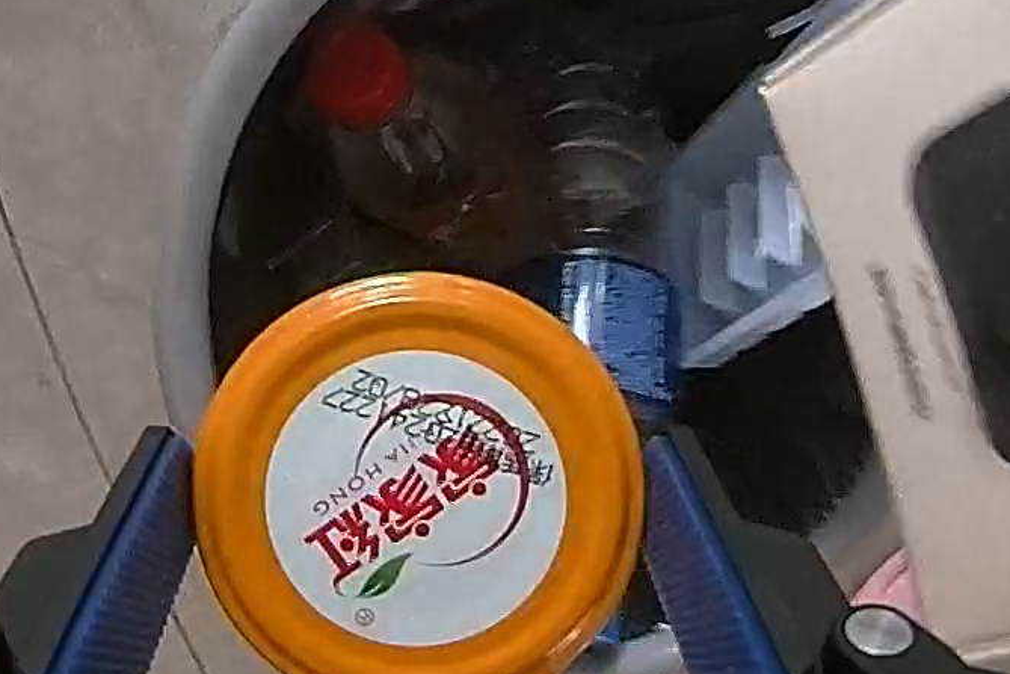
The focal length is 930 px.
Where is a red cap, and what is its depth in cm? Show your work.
Location: (358, 77)
Opposite edges: (321, 113), (394, 40)
Apparent size = √((394 - 321)² + (113 - 40)²) = 103 px
Actual size ≈ 3.0 cm
Depth = focal length × actual size / apparent size = 930 × 3.0 / 103 = 27.1 cm
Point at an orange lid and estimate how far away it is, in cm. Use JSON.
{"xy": [376, 541], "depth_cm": 11.1}
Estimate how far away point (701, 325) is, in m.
0.28
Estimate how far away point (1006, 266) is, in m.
0.09
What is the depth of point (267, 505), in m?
0.11
